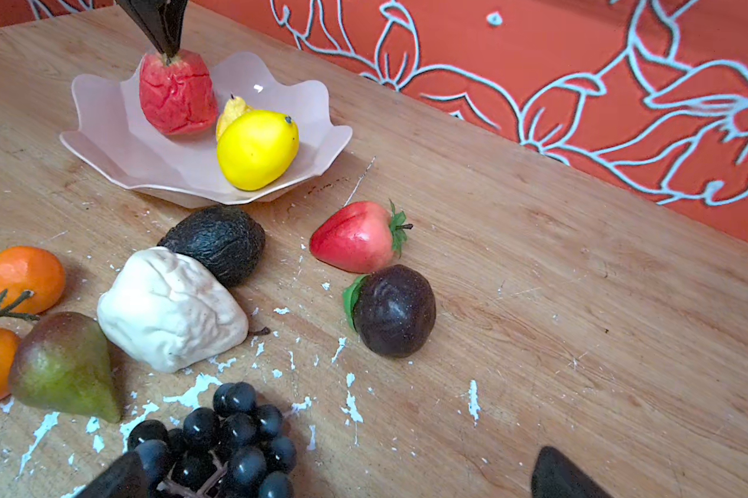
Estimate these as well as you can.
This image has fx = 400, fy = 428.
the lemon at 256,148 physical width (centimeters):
8.0
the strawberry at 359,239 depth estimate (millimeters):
326
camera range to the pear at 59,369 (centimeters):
21.1
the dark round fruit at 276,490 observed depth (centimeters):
18.7
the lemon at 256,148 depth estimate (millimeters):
359
